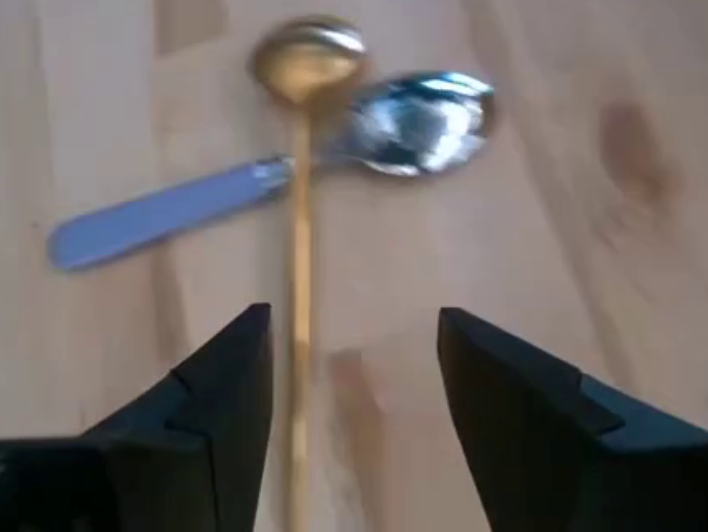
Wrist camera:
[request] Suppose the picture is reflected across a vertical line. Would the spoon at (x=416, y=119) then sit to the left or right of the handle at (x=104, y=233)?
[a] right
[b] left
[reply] b
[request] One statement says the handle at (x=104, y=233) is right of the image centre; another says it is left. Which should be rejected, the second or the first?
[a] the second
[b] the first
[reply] b
